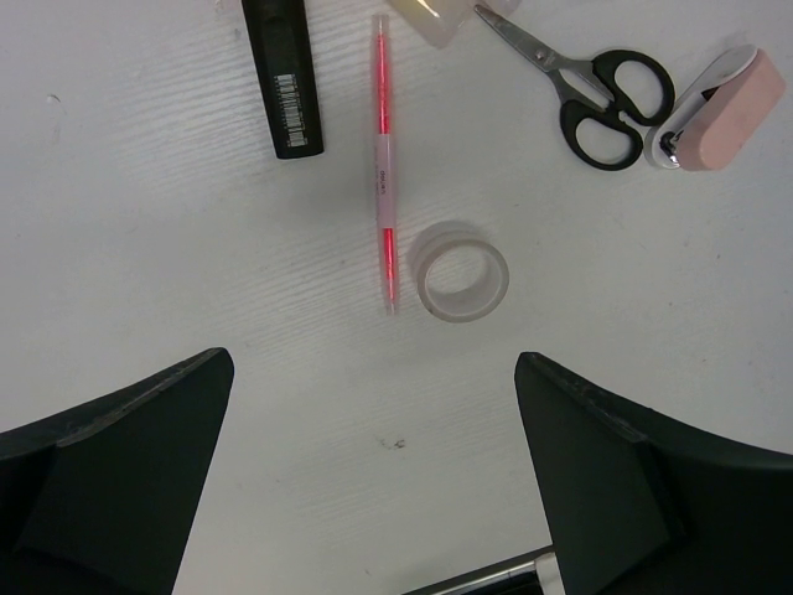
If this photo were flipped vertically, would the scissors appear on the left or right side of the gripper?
right
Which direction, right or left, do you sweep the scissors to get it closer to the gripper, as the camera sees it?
left
